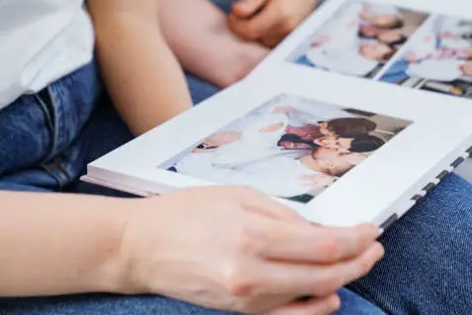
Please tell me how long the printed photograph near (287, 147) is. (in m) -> It's about 0.169 metres long.
